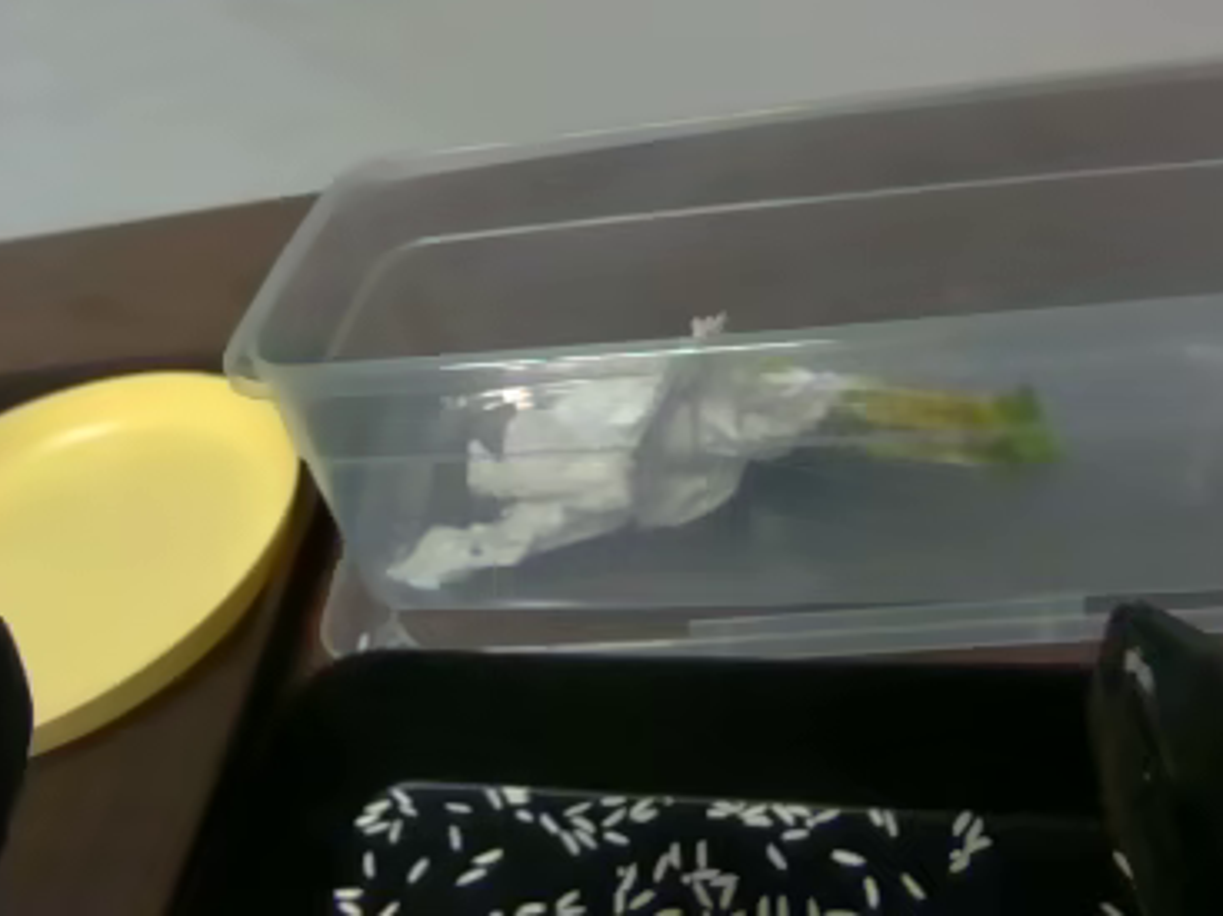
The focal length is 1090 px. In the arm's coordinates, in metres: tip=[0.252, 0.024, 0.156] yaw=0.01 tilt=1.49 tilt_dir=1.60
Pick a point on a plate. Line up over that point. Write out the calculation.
Plate: at (84, 521)
Where the gripper would land: below the image
Gap right in the image: about -0.208 m
Gap up in the image: about 0.245 m
Image right, in the arm's axes = (cos(yaw), sin(yaw)) = (cos(0.01), sin(0.01)) = (1.000, 0.010)
Image up, in the arm's axes = (-sin(yaw), cos(yaw)) = (-0.010, 1.000)
Move = gap right * image right + gap up * image up = -0.208 * (1.000, 0.010) + 0.245 * (-0.010, 1.000) = (-0.210, 0.243) m
Goal = tip + move = (0.252, 0.024) + (-0.210, 0.243) = (0.042, 0.267) m
Length of the move = sqrt((-0.210)^2 + 0.243^2) = 0.321 m
Lined up before the move (within 0.02 m)? 0.321 >= 0.02, so no
